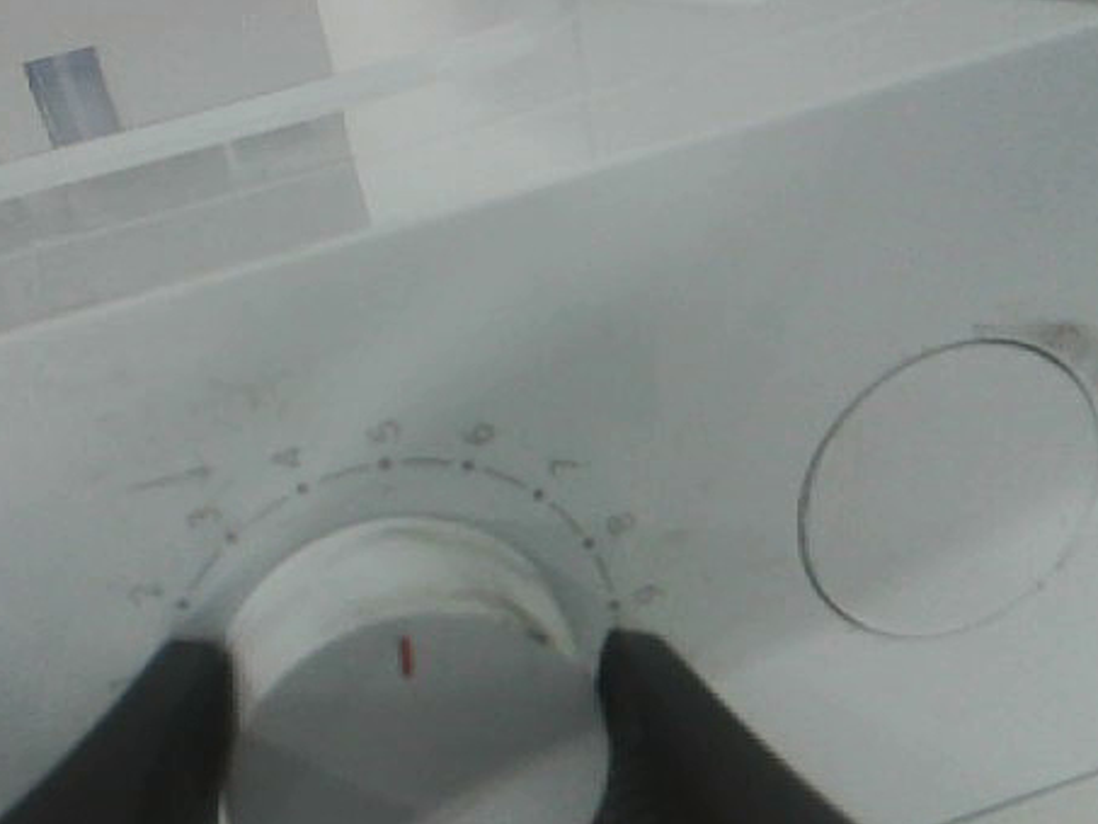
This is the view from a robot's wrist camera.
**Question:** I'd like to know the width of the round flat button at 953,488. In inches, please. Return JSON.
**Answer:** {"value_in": 1.4}

